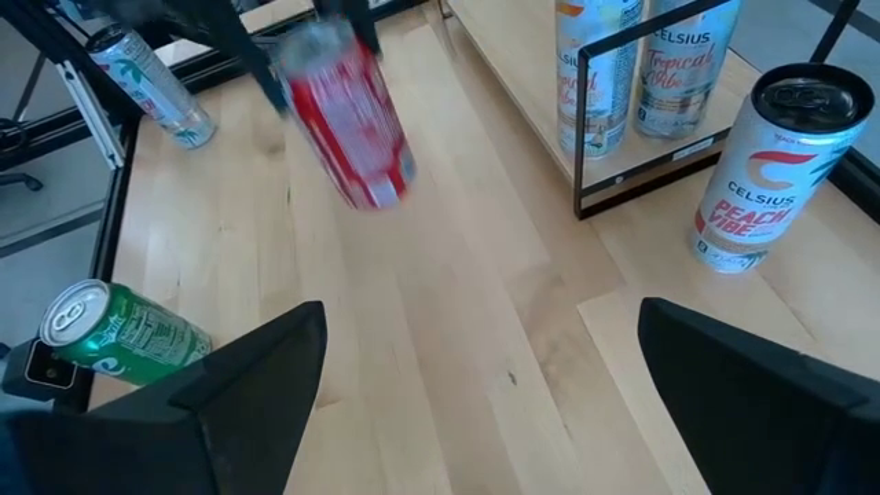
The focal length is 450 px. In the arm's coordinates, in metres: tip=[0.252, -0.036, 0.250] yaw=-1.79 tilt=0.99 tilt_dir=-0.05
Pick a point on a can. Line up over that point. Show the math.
Can: pixel (807, 105)
Spot straight below the gripper: (543, 477)
Offset right in the image ≈ 0.169 m
Offset up in the image ≈ 0.152 m
Image right, in the arm's axes = (cos(yaw), sin(yaw)) = (cos(-1.79), sin(-1.79)) = (-0.217, -0.976)
Image up, in the arm's axes = (-sin(yaw), cos(yaw)) = (0.976, -0.217)
Move = offset right × image right + offset up × image up = 0.169 × (-0.217, -0.976) + 0.152 × (0.976, -0.217) = (0.112, -0.198) m
Target = tip + move = (0.252, -0.036) + (0.112, -0.198) = (0.364, -0.234) m
Length of the move = √(0.112² + (-0.198)²) = 0.227 m
Already lined up (within 0.02 m)? 0.227 ≥ 0.02, so no
